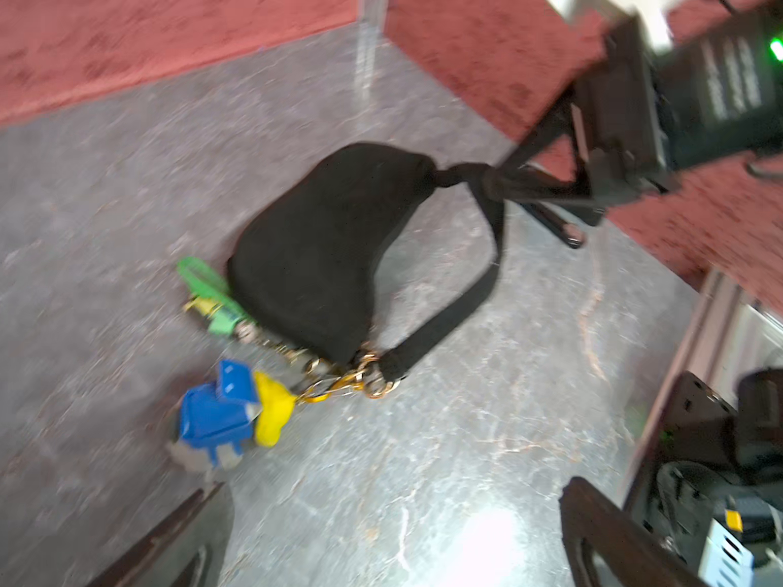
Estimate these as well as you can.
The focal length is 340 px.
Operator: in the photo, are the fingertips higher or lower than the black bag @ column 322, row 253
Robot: Lower
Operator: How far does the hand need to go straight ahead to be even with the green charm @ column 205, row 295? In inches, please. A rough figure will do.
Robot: Around 9 in
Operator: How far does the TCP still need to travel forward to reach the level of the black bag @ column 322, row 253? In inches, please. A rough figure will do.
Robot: Around 10 in
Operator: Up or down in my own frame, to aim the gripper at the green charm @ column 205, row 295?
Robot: Down
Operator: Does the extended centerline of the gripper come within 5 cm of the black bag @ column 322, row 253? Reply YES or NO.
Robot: NO
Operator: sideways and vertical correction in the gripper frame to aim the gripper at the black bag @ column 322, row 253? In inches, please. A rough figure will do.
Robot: Left by 3 in, then down by 1 in
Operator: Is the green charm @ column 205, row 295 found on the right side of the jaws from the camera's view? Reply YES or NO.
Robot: NO
